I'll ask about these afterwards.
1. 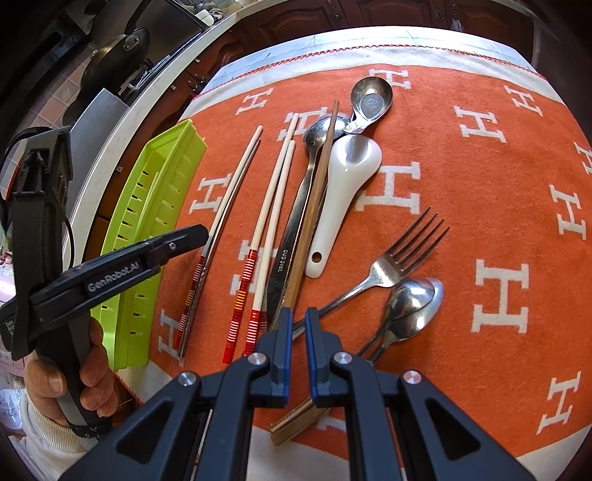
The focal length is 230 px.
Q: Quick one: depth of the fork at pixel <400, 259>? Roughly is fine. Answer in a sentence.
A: The photo places the fork at pixel <400, 259> at a depth of 128 mm.
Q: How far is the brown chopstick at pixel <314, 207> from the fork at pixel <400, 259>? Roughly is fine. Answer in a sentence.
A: The Euclidean distance from the brown chopstick at pixel <314, 207> to the fork at pixel <400, 259> measures 64 mm.
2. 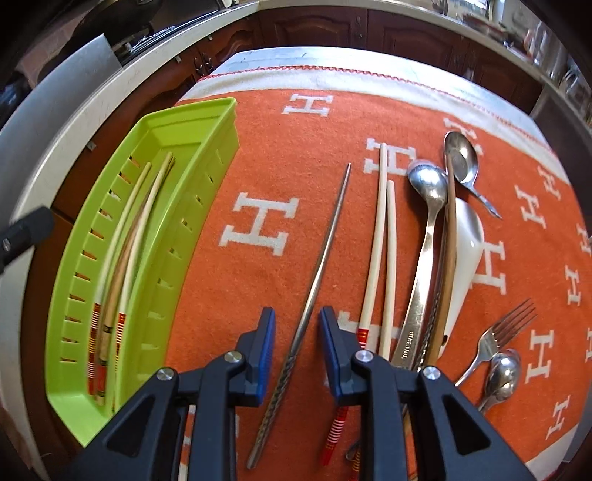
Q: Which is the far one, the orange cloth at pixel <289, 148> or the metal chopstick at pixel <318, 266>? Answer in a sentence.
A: Comparing the metal chopstick at pixel <318, 266> and the orange cloth at pixel <289, 148>, the more distant object is the orange cloth.
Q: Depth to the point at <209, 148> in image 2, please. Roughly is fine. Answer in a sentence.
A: The estimated depth of the point at <209, 148> in image 2 from the camera is 134 mm.
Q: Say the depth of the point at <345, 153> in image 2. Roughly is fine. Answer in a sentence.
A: The camera sees the point at <345, 153> in image 2 at a depth of 169 mm.
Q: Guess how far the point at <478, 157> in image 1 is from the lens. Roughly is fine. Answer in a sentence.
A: The distance between the lens and the point at <478, 157> in image 1 is 120 mm.
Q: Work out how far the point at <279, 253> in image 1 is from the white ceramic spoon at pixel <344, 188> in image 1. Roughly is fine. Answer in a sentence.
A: The actual distance between the point at <279, 253> in image 1 and the white ceramic spoon at pixel <344, 188> in image 1 is close to 63 mm.
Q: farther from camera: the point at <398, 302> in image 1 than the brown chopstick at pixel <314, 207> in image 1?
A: No
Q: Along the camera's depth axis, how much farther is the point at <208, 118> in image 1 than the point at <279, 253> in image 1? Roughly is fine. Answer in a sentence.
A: The range offset of the point at <208, 118> in image 1 beyond the point at <279, 253> in image 1 is 124 mm.
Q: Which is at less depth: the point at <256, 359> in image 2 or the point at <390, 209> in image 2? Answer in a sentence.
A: Out of the point at <256, 359> in image 2 and the point at <390, 209> in image 2, closest to the camera is the point at <256, 359> in image 2.
